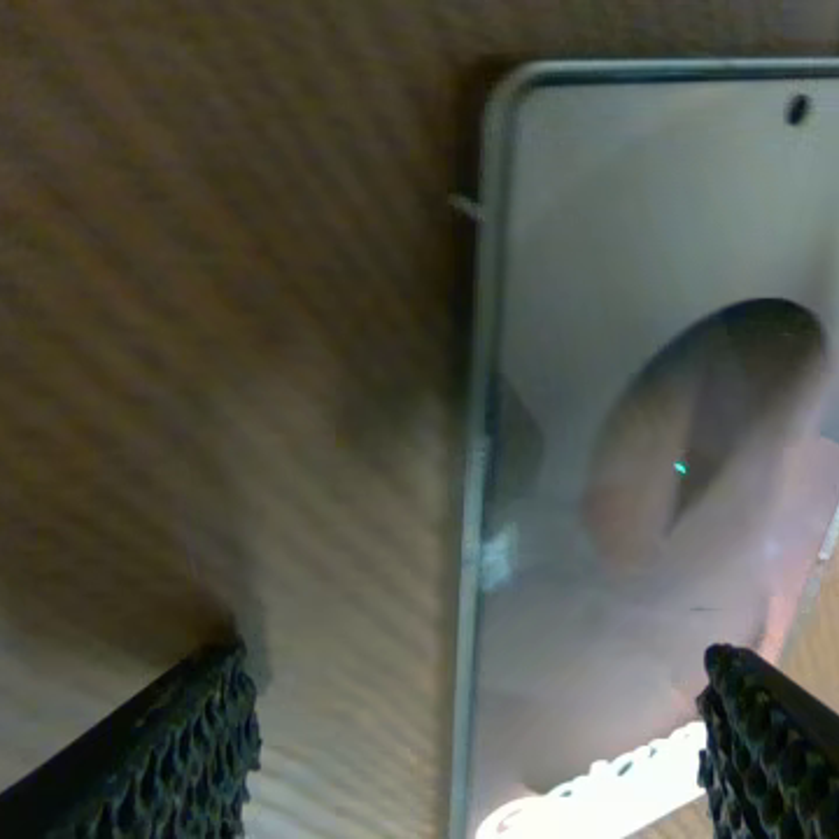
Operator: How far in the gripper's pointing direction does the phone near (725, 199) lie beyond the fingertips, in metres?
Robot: 0.018 m
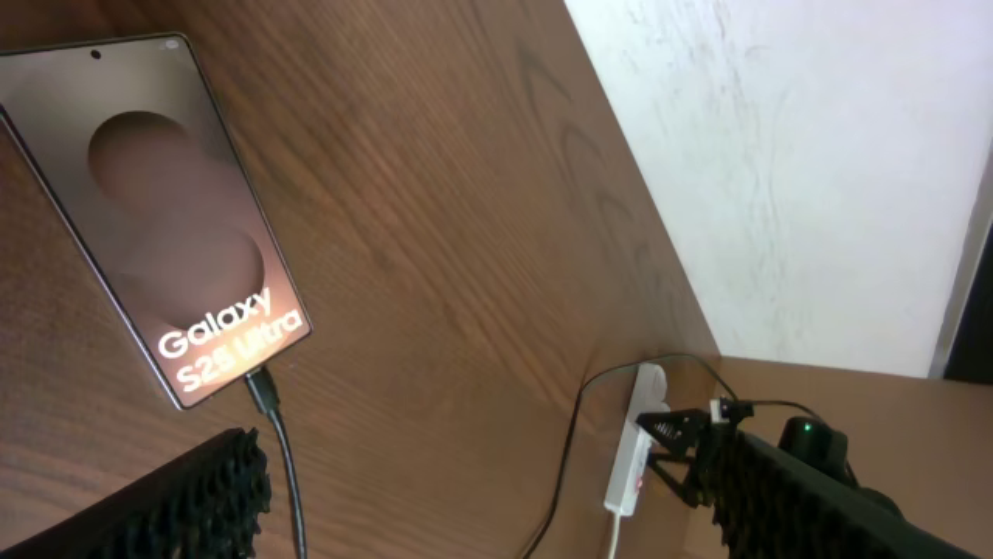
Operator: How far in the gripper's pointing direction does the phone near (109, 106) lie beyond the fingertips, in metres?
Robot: 0.148 m
